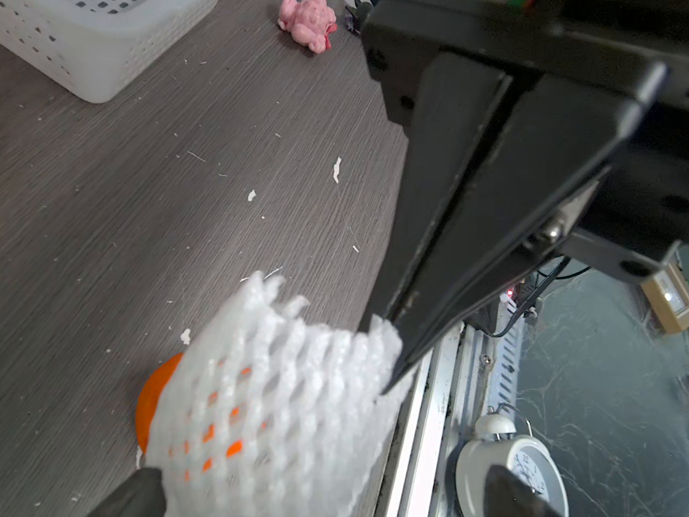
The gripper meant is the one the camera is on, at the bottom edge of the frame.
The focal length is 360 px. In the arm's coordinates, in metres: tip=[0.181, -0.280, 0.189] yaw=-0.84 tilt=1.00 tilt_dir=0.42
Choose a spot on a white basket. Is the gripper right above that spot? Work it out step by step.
White basket: pixel (88, 26)
Going straight down, the gripper lands at: (314, 490)
Gap right in the picture ~ -0.106 m
Gap up in the picture ~ 0.209 m
Picture right, in the arm's axes = (cos(yaw), sin(yaw)) = (cos(-0.84), sin(-0.84)) = (0.667, -0.745)
Picture up, in the arm's axes = (-sin(yaw), cos(yaw)) = (0.745, 0.667)
Move = gap right * picture right + gap up * picture up = -0.106 * (0.667, -0.745) + 0.209 * (0.745, 0.667) = (0.085, 0.218) m
New position = tip + move = (0.181, -0.280) + (0.085, 0.218) = (0.266, -0.062) m
Distance to move = sqrt(0.085**2 + 0.218**2) = 0.234 m
Lined up (within 0.02 m)? 0.234 >= 0.02, so no
